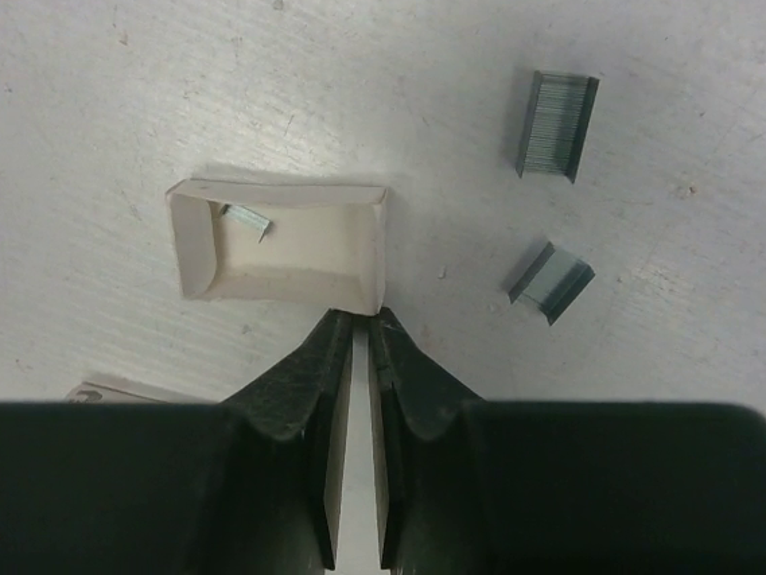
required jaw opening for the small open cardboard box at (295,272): 3 centimeters
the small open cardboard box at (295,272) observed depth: 15 centimeters
